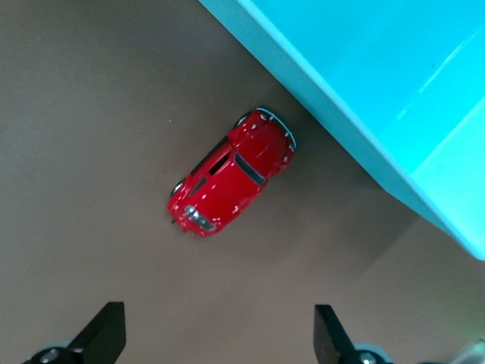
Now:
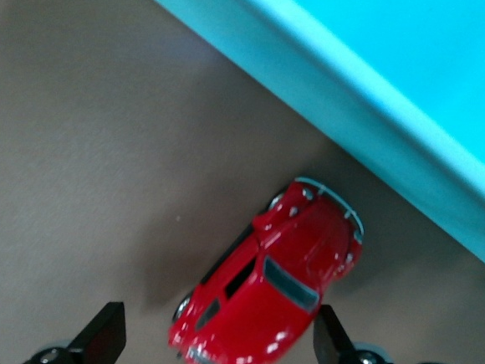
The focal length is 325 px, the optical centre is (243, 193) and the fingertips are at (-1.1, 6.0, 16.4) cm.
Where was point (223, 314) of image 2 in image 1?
[208, 185]
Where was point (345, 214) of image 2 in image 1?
[285, 134]
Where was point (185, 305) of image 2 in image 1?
[179, 186]
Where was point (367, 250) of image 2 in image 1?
[298, 160]
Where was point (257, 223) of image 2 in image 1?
[230, 134]
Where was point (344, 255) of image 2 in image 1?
[282, 157]
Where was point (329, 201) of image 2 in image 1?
[276, 124]
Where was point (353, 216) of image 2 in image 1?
[290, 135]
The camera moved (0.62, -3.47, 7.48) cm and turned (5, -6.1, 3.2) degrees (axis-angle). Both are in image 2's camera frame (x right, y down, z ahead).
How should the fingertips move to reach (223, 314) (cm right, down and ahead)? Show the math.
Same point in image 1: (208, 185)
Lens distortion: small
With the camera's turn undone = (208, 185) rotated by (-5, 6.1, -3.2) degrees = (243, 214)
Shift in y = 214 - 314 = -100 px
Pixels from centre = 214 - 193 = 21 px
Depth = (focal length * move down - pixels from centre * move ahead) / shift = (325 * (-3.47) - 21 * 7.48) / (-100) = (-1127.75 - 157.08) / (-100) = -1284.83 / (-100) = 12.8 cm
Right of the camera = (x - centre x) * depth / focal length = (223 - 243) * 12.8 / 325 = -0.8 cm
Down from the camera = (y - centre y) * depth / focal length = (314 - 193) * 12.8 / 325 = 4.8 cm
Offset = (right, down, depth) - fingertips = (-0.8, 4.8, 12.8) - (-1.1, 6.0, 16.4) = (0.3, -1.2, -3.6) cm
Is that point where the fingertips would close? maybe
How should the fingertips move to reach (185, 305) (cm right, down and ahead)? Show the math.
Same point in image 1: (179, 186)
Lens distortion: small
With the camera's turn undone = (179, 186) rotated by (-5, 6.1, -3.2) degrees = (215, 217)
Shift in y = 217 - 305 = -88 px
Pixels from centre = 217 - 193 = 24 px
Depth = (focal length * move down - pixels from centre * move ahead) / shift = (325 * (-3.47) - 24 * 7.48) / (-88) = (-1127.75 - 179.52) / (-88) = -1307.27 / (-88) = 14.9 cm
Right of the camera = (x - centre x) * depth / focal length = (185 - 243) * 14.9 / 325 = -2.7 cm
Down from the camera = (y - centre y) * depth / focal length = (305 - 193) * 14.9 / 325 = 5.1 cm
Offset = (right, down, depth) - fingertips = (-2.7, 5.1, 14.9) - (-1.1, 6.0, 16.4) = (-1.6, -0.9, -1.5) cm
Is that point where the fingertips would close? yes
